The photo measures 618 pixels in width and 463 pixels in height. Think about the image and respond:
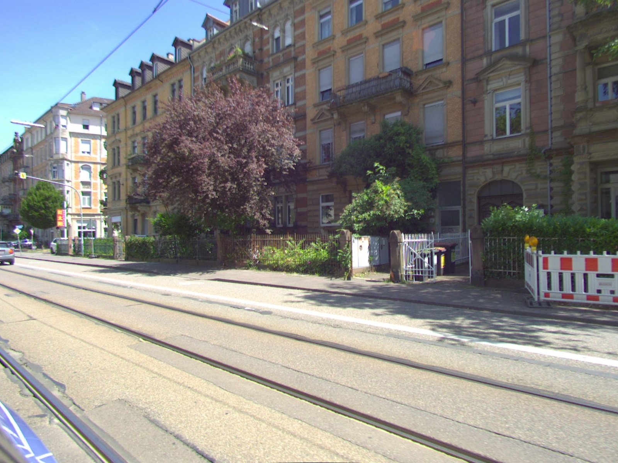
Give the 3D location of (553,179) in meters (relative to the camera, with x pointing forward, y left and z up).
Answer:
(13.96, -9.01, 1.85)

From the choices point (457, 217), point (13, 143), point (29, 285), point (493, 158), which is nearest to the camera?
point (29, 285)

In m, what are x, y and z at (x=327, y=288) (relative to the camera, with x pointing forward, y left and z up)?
(10.54, -0.50, -1.52)

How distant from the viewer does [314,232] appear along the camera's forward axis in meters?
22.3

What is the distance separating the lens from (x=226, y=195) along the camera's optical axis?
16452 mm

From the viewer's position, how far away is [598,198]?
1323cm

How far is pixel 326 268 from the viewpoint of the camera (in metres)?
13.9

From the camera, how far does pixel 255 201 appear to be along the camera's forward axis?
17160 millimetres

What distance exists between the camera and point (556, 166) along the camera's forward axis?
13915 mm

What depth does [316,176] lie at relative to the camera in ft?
72.9

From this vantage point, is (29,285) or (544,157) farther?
(544,157)

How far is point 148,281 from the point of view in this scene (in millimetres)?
14065

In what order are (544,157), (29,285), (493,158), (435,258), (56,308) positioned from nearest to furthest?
(56,308) → (435,258) → (29,285) → (544,157) → (493,158)

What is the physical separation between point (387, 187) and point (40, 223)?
170 feet

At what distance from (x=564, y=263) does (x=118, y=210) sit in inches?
1661

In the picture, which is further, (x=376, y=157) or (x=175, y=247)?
(x=175, y=247)

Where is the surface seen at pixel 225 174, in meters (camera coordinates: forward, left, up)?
(16.05, 3.45, 2.28)

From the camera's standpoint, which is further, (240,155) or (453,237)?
(240,155)

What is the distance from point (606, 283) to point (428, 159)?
29.1 ft

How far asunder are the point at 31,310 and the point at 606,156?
15937mm

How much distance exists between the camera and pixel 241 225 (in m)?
18.0

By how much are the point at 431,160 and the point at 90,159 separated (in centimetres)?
5690

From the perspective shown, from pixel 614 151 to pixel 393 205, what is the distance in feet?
22.6
